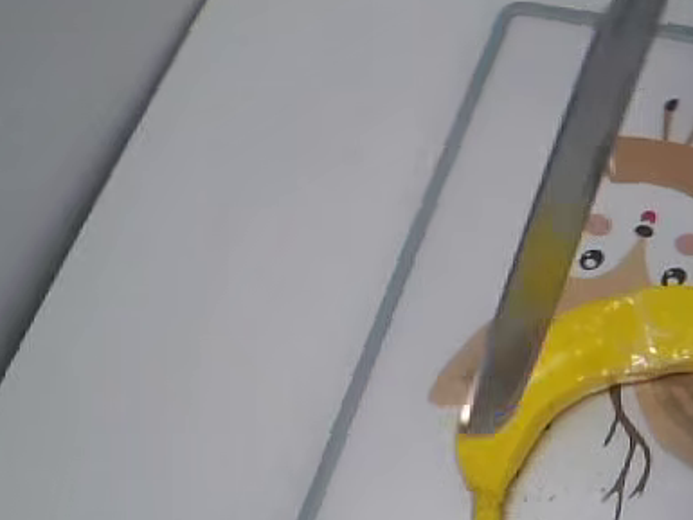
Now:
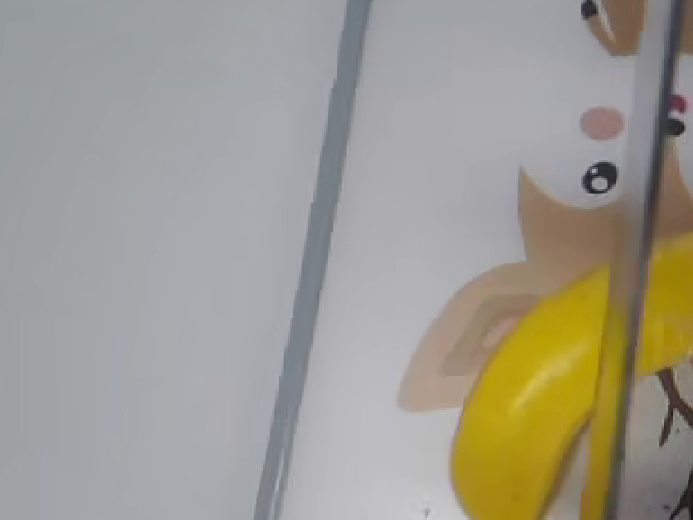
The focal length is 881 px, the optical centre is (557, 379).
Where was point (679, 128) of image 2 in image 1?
[648, 232]
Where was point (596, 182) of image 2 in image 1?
[588, 262]
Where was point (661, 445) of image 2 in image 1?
[605, 445]
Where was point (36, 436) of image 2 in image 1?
[183, 397]
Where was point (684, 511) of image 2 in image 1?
[615, 494]
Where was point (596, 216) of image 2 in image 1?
[584, 284]
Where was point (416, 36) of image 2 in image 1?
[483, 161]
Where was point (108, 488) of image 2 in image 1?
[223, 437]
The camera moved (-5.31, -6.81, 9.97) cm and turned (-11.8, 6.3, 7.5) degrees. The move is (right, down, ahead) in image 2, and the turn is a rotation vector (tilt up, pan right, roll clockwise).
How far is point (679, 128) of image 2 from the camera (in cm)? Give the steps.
In image 1: (648, 232)
Lens distortion: small
Corrected for the turn = (648, 232) rotated by (11.8, -6.3, -7.5) degrees = (520, 32)
Parallax in x = 520 - 679 = -159 px
Pixels from centre = 520 - 557 = -37 px
Depth = (focal length * move right - pixels from centre * move ahead) / parallax = (881 * (-5.31) - (-37) * 9.97) / (-159) = (-4678.11 - (-368.89)) / (-159) = -4309.22 / (-159) = 27.1 cm
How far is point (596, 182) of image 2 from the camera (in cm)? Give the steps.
In image 1: (588, 262)
Lens distortion: small
Corrected for the turn = (588, 262) rotated by (11.8, -6.3, -7.5) degrees = (461, 72)
Parallax in x = 461 - 596 = -135 px
Pixels from centre = 461 - 557 = -96 px
Depth = (focal length * move right - pixels from centre * move ahead) / parallax = (881 * (-5.31) - (-96) * 9.97) / (-135) = (-4678.11 - (-957.12)) / (-135) = -3720.99 / (-135) = 27.6 cm
